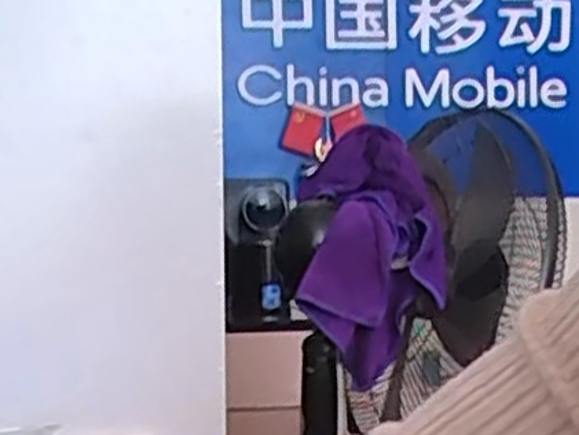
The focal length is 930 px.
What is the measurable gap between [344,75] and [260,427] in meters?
0.909

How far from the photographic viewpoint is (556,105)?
2455mm

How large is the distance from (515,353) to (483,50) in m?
2.210

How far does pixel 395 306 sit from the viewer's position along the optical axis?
1029 mm

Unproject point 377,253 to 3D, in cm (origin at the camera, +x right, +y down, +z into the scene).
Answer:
(9.7, 4.0, 104.0)

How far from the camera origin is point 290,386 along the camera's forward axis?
202.1 centimetres

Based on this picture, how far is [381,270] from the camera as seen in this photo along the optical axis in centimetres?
103.5

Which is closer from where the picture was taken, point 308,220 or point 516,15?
point 308,220

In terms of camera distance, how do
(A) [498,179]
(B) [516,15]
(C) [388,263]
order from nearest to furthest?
1. (C) [388,263]
2. (A) [498,179]
3. (B) [516,15]

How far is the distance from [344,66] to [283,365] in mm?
785

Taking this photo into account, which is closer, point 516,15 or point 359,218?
point 359,218

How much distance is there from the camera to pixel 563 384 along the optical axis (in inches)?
10.90

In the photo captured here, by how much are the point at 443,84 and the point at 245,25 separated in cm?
54.1

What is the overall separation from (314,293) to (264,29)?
1421 millimetres

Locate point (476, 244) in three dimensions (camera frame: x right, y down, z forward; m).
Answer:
(0.237, 0.034, 1.198)

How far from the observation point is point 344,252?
103.2 cm

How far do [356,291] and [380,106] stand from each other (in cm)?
139.3

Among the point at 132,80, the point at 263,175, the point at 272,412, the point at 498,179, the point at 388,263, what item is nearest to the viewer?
the point at 132,80

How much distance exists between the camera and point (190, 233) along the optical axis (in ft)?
3.221

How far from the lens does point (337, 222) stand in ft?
3.454

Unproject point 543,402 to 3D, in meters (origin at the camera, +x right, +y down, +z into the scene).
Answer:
(0.076, 0.055, 0.283)

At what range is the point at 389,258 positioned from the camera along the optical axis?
41.01 inches

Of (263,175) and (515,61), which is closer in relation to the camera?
(263,175)
